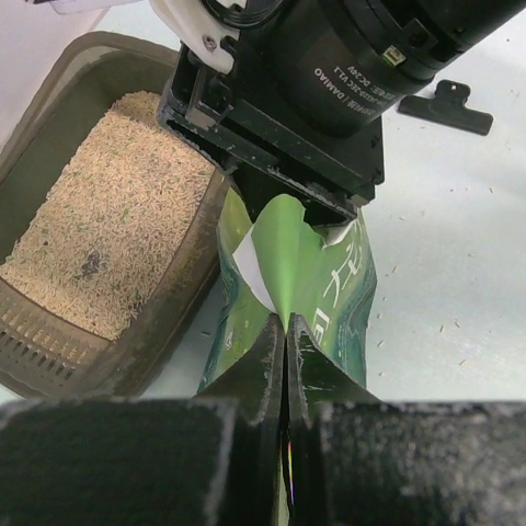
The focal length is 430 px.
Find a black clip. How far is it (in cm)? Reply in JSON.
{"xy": [446, 110], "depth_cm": 46.9}
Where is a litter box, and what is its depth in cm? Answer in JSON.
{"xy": [37, 353], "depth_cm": 37.6}
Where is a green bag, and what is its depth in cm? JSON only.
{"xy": [285, 267], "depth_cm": 14.8}
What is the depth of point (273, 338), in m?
0.122
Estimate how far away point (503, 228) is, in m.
0.437
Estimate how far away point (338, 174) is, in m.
0.180
